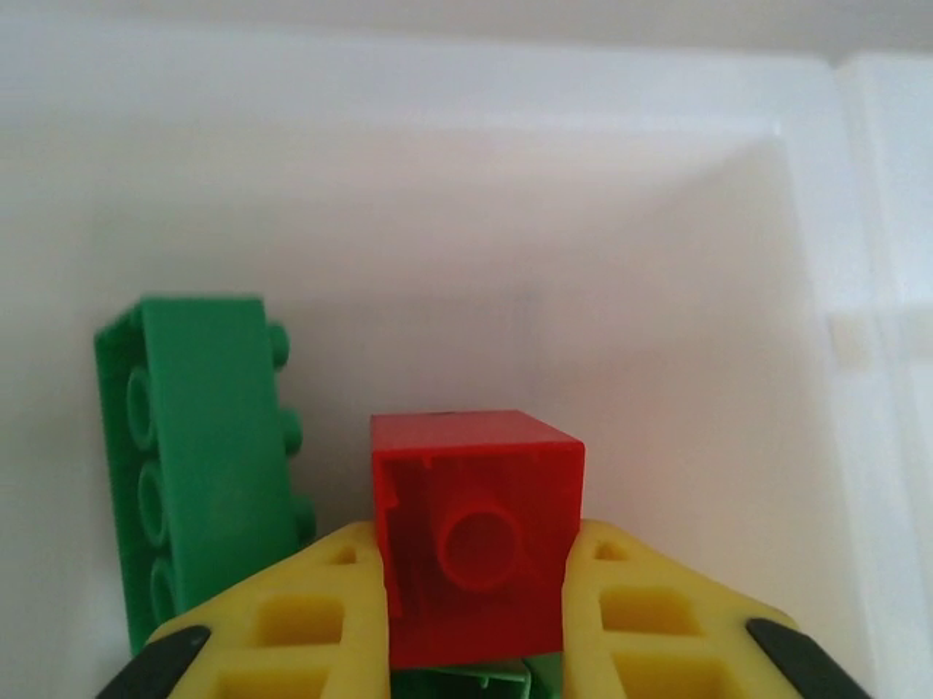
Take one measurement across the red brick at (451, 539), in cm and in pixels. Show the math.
Real span ≈ 2.9 cm
Endpoints: (378, 542), (576, 534)
Span in the image = sqrt((576 - 378)^2 + (542 - 534)^2) = 198 px
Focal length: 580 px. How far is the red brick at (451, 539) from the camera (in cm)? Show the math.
Distance from the camera = focal length * real span / span in the image = 580 * 2.9 / 198 = 8.5 cm
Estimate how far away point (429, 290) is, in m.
0.129
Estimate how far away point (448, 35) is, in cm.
14.3
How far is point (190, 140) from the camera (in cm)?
12.3
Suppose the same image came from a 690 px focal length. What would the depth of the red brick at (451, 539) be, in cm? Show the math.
Distance from the camera = focal length * real span / span in the image = 690 * 2.9 / 198 = 10.1 cm
